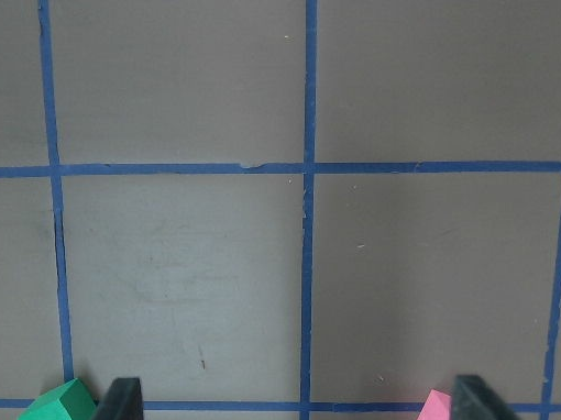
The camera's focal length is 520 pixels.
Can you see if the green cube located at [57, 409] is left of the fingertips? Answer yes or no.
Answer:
Yes.
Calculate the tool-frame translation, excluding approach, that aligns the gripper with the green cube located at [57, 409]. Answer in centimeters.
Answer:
It's 20.4 cm left and 16.0 cm down in the gripper's frame.
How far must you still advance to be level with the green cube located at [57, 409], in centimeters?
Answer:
Around 28.4 cm to go.
